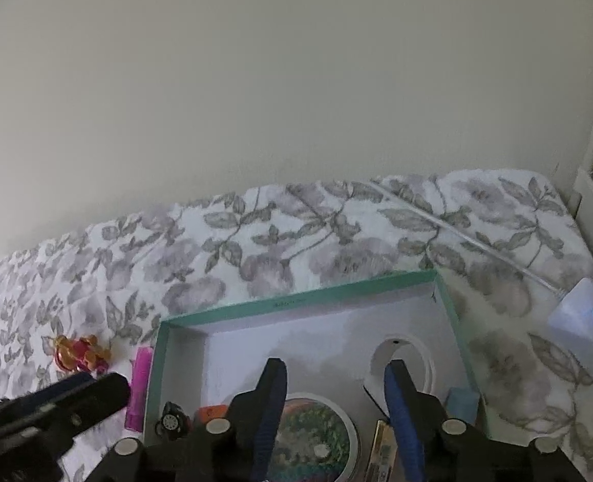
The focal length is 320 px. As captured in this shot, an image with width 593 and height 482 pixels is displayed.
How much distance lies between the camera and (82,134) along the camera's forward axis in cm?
38.2

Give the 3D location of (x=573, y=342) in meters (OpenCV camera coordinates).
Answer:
(0.208, 0.070, 0.160)

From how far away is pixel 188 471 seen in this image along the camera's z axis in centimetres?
5.7

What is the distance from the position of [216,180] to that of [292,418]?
1.067 ft

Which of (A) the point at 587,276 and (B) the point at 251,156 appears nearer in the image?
(A) the point at 587,276

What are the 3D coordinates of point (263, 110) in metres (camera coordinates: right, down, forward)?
(-0.041, -0.152, 0.344)

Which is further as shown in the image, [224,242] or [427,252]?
[224,242]

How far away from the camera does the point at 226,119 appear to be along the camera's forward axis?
0.356 metres

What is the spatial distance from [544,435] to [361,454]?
131 millimetres

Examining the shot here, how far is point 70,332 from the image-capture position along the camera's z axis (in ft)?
1.035

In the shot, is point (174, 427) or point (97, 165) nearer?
point (174, 427)

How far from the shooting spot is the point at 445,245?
26.4 centimetres

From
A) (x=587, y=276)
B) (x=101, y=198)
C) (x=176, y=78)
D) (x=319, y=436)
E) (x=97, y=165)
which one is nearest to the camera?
(x=319, y=436)

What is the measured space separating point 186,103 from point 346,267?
27.3 cm

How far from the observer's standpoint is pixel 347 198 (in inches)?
13.41

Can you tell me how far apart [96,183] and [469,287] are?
537mm

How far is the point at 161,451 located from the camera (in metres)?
0.066

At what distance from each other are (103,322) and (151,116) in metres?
0.259

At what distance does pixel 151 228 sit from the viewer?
404 millimetres

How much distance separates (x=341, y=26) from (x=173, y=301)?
32.5 cm

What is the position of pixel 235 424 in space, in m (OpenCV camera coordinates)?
(-0.019, 0.052, 0.078)

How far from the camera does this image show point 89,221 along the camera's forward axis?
49.8 cm

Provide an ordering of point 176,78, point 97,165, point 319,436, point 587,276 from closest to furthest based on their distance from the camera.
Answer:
1. point 319,436
2. point 587,276
3. point 176,78
4. point 97,165
